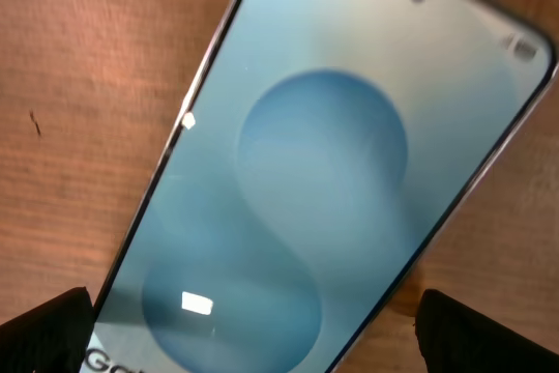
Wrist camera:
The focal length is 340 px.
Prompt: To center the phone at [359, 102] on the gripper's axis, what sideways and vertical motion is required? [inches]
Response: 1.0 inches right / 2.1 inches up.

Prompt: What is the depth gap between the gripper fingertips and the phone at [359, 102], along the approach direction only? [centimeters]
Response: 1.6 centimeters.

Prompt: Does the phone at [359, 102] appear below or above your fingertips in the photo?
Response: Above.

